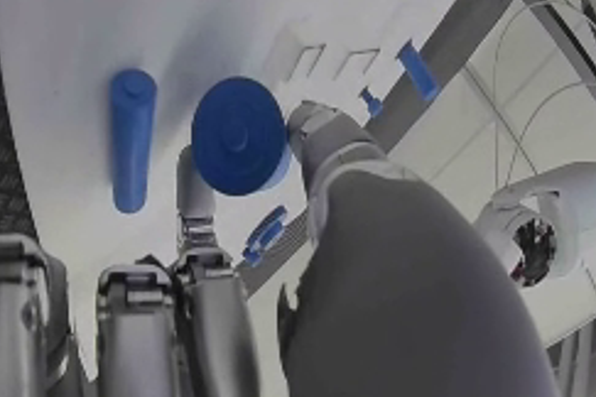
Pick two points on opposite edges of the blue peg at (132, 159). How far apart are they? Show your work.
True span: about 4.7 cm
Edge pixels: (132, 69), (132, 211)
Span in pixels = 211 - 69 = 142 px
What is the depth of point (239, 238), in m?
0.361
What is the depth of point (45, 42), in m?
0.065
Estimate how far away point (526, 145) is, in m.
1.300
